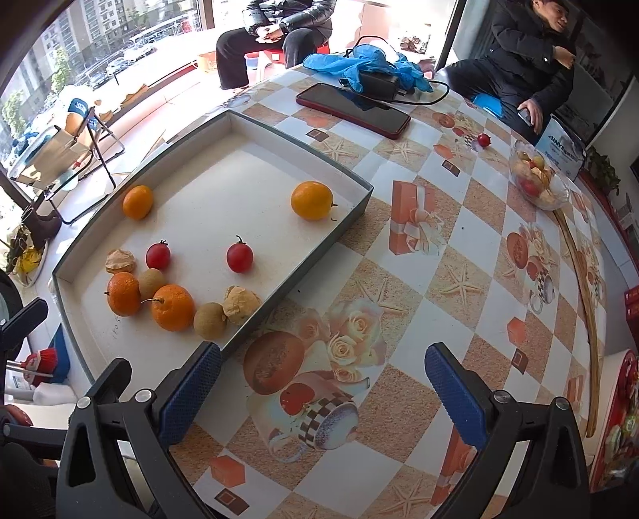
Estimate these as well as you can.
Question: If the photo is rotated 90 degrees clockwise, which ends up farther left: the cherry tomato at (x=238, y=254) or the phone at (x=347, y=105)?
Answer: the cherry tomato

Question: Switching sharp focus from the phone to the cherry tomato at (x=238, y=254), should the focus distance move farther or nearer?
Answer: nearer

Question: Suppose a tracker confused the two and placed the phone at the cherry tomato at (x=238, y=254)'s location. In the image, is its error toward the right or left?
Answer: left

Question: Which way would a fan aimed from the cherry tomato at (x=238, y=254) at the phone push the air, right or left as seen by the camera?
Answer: right

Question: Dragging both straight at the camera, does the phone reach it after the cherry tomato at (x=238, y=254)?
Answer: yes

